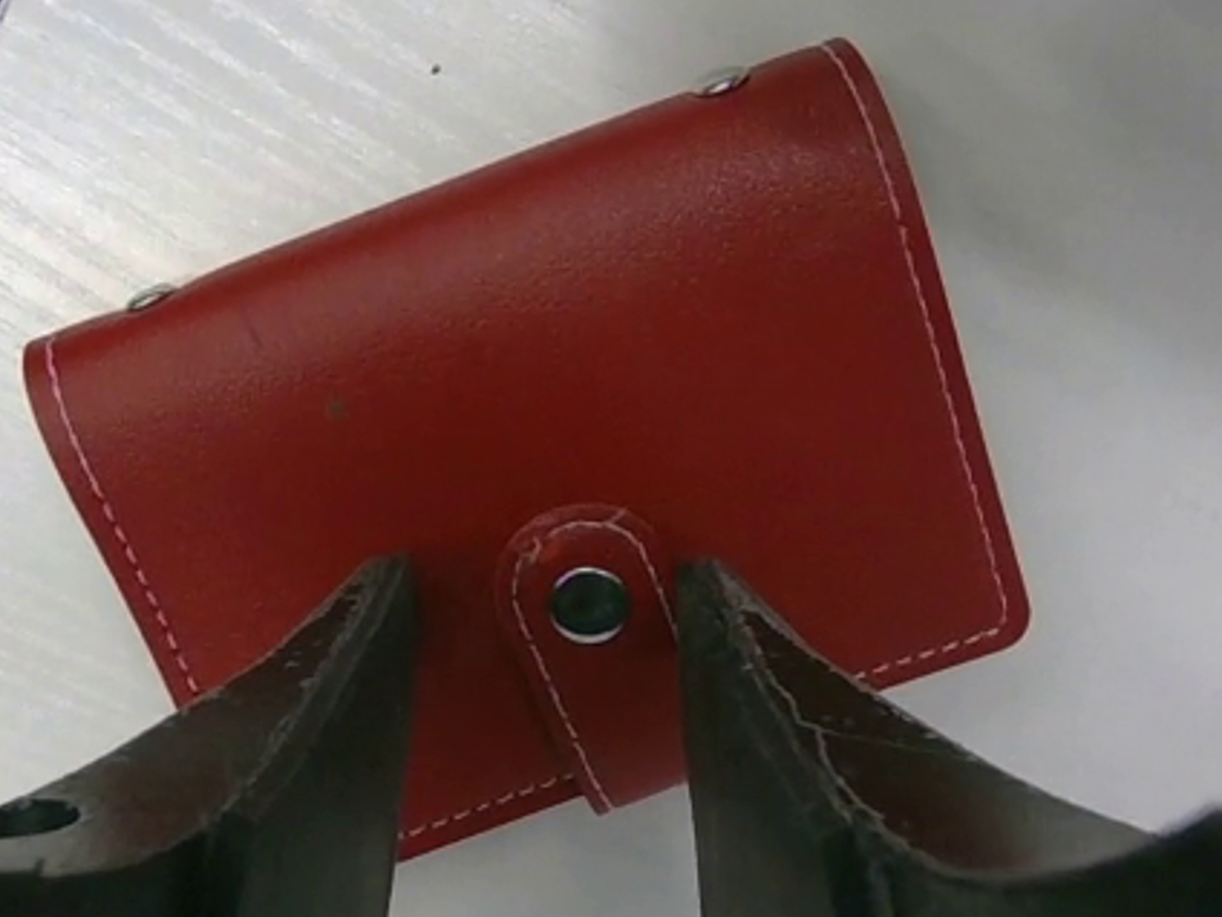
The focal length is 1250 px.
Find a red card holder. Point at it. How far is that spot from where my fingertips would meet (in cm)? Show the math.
Where the fingertips would meet: pixel (542, 580), depth ≈ 15.0 cm
Red card holder: pixel (592, 370), depth ≈ 14.4 cm
Forward = object depth - fingertip depth = 14.4 - 15.0 = -0.6 cm
Right of the fingertips ≈ 0.6 cm
Down from the fingertips ≈ -2.5 cm
Straight-line distance = sqrt(forward^2 + right^2 + down^2) = sqrt((-0.6)^2 + 0.6^2 + (-2.5)^2) = 2.6 cm
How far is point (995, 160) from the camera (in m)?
0.163
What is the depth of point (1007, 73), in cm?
16.2
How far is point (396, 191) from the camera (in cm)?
15.8
